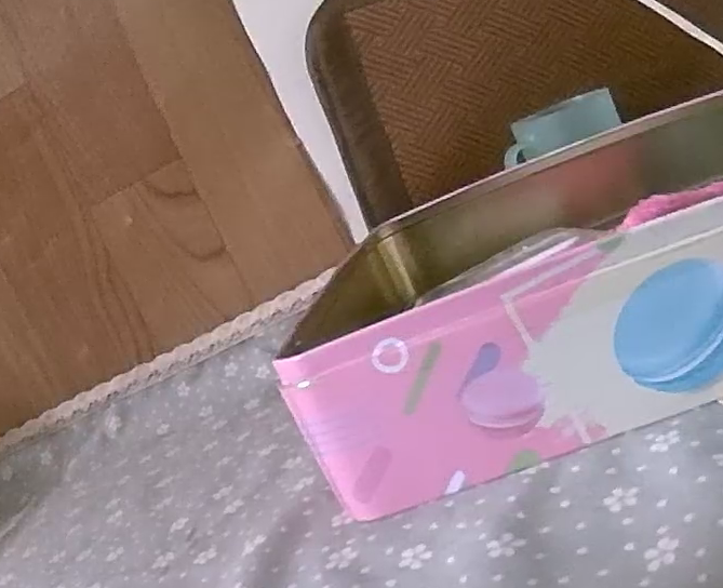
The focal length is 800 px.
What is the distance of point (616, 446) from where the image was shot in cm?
25.7

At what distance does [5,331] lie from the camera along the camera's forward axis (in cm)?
62.2

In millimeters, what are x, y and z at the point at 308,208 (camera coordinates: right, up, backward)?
(-41, 66, -619)

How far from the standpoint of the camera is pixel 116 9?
57.6cm

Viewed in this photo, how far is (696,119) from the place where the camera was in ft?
1.63

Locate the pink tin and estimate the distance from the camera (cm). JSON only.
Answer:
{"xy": [614, 353], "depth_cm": 25.6}

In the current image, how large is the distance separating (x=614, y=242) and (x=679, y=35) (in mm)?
409

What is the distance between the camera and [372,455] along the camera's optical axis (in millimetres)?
281

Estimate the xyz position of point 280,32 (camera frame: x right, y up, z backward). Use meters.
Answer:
(-0.065, 0.199, -0.591)

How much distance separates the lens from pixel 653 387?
0.841 ft

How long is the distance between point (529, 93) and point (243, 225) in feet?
0.78

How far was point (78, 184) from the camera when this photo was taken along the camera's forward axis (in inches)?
23.69

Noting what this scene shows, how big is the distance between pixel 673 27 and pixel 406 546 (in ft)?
1.59

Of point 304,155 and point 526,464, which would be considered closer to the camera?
point 526,464

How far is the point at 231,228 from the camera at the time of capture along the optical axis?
2.034 ft

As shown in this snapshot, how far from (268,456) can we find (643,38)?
416mm

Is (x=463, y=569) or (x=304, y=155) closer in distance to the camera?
(x=463, y=569)

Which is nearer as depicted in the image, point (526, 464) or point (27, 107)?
point (526, 464)
